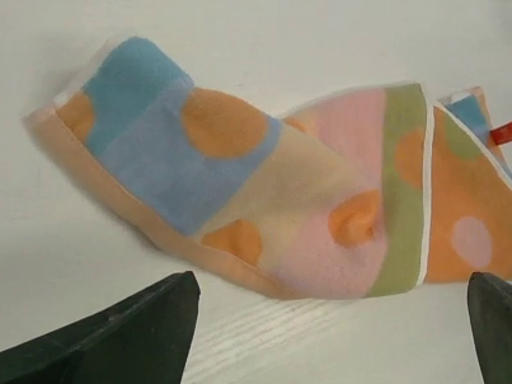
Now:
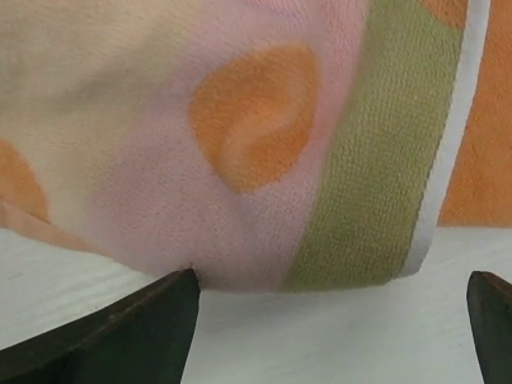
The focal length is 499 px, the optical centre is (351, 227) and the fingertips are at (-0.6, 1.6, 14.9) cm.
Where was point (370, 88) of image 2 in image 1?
[397, 210]
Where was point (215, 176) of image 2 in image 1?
[336, 243]
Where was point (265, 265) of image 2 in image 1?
[365, 279]
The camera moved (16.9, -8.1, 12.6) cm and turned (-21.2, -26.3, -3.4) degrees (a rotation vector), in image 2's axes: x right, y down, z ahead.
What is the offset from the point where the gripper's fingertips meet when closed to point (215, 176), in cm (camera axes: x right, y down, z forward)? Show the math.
In image 1: (336, 243)
Lens distortion: small
With the camera's turn undone = (336, 243) rotated by (21.2, 26.3, 3.4) degrees = (594, 46)
Parallax in x = 594 - 215 = 379 px
Pixels from centre = 594 - 351 = 243 px
Depth = (focal length * move right - pixels from centre * move ahead) / parallax = (499 * 16.9 - 243 * 12.6) / 379 = (8433.1 - 3061.8) / 379 = 5371.3 / 379 = 14.2 cm
Right of the camera = (x - centre x) * depth / focal length = (215 - 351) * 14.2 / 499 = -3.9 cm
Down from the camera = (y - centre y) * depth / focal length = (176 - 227) * 14.2 / 499 = -1.5 cm
Offset = (right, down, depth) - fingertips = (-3.9, -1.5, 14.2) - (-0.6, 1.6, 14.9) = (-3.3, -3.1, -0.7) cm
Would the fingertips close on that exact spot? no
